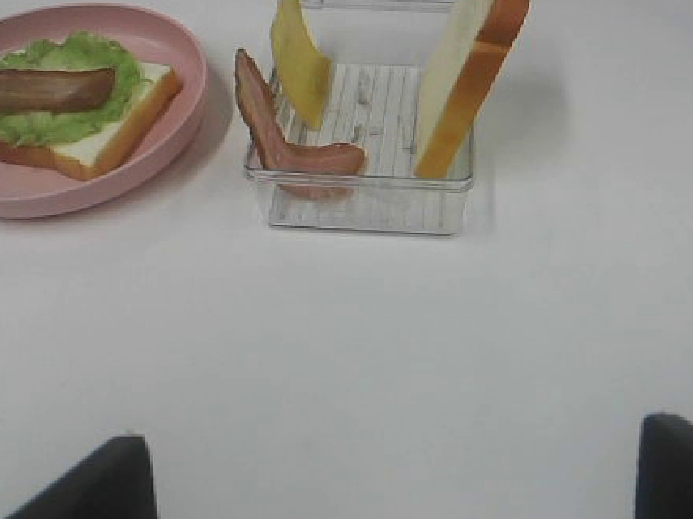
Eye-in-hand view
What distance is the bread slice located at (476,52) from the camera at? 0.432 metres
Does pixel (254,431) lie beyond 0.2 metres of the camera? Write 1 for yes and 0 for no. 1
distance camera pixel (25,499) 0.379 metres
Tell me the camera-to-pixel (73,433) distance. 0.400 metres
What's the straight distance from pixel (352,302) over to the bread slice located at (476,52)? 0.155 metres
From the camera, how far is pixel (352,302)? 0.446 metres
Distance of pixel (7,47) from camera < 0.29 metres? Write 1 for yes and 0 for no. 0
